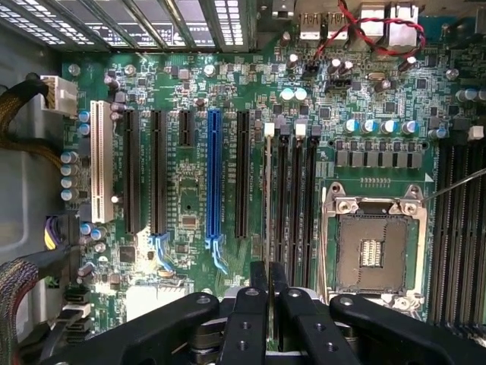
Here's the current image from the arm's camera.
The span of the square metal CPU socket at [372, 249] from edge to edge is 4.8 centimeters.
